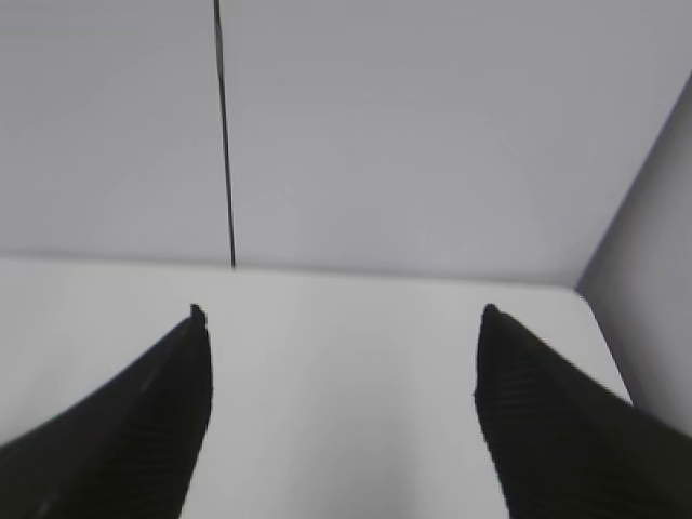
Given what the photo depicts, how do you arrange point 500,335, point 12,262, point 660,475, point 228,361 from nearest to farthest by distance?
point 660,475
point 500,335
point 228,361
point 12,262

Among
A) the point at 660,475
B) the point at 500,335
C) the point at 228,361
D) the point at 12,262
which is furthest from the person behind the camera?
the point at 12,262

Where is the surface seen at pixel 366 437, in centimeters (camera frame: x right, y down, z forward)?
(1.4, 15.7, 42.4)

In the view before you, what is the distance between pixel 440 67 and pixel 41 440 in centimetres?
41.3

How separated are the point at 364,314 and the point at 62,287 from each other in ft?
0.962

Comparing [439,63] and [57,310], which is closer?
[439,63]

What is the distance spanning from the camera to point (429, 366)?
1.580ft

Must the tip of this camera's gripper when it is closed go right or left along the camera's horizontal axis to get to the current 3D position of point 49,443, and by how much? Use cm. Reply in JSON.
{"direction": "left", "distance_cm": 4.0}

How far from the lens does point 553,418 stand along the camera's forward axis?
0.084 m

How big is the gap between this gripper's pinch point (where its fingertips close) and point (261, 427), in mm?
334

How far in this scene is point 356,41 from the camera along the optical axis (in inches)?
16.48

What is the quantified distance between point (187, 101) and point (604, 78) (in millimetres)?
347

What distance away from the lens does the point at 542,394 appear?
88 millimetres

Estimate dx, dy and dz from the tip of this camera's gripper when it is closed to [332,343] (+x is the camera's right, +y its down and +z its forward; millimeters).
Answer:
(-14, 70, 371)

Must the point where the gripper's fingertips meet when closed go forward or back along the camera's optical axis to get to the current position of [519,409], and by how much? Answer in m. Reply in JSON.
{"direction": "back", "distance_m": 0.024}

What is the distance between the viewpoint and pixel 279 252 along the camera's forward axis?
22.70 inches

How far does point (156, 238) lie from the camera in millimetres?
561

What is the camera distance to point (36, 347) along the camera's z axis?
18.13 inches

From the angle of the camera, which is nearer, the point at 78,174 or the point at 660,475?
the point at 660,475

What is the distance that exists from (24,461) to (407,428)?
39.5 cm

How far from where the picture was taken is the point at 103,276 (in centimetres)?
53.0

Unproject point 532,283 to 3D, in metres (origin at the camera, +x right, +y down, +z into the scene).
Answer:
(0.209, 0.050, 0.605)

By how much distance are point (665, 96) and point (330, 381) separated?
0.373 meters

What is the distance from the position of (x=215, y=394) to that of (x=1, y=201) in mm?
294

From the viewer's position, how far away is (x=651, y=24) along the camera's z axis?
1.347 ft

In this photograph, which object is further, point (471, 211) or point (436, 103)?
point (471, 211)

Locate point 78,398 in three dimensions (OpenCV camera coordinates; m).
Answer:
(-0.216, 0.127, 0.429)
